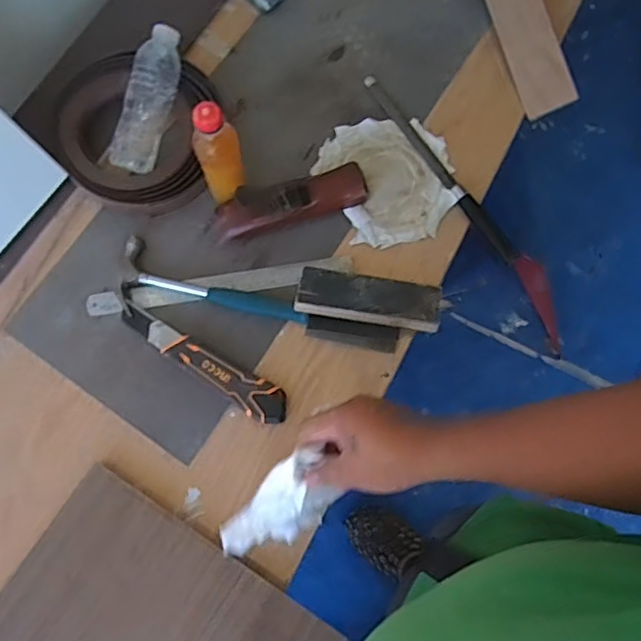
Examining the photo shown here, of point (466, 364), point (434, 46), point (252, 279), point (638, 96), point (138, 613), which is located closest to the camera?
point (138, 613)

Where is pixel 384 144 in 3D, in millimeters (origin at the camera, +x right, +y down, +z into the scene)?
(86, -236, 798)

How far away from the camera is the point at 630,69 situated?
4.960 feet

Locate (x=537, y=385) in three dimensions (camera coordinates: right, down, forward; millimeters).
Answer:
(480, 144, 1314)

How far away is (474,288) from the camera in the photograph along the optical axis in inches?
53.29

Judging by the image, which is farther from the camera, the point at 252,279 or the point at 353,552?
the point at 353,552

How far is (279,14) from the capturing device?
0.878 m

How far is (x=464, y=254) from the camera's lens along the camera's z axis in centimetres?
134.0

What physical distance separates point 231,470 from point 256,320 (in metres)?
0.180

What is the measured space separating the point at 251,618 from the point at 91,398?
0.310 meters

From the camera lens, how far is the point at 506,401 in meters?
1.319

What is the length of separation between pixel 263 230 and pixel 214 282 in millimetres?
91

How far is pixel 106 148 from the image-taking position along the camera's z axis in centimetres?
77.6

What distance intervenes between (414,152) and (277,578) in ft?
1.821

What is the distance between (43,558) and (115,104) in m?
0.550

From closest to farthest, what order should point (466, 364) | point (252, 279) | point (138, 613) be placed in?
point (138, 613) → point (252, 279) → point (466, 364)

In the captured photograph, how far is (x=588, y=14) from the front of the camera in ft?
5.182

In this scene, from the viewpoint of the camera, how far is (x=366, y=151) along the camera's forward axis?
79.3 cm

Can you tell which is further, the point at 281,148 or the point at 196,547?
the point at 281,148

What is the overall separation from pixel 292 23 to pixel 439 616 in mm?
815

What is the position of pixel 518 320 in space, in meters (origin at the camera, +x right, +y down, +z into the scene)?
(0.451, -0.001, 1.348)

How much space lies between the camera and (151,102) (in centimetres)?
76.5

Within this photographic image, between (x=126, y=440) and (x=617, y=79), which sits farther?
(x=617, y=79)
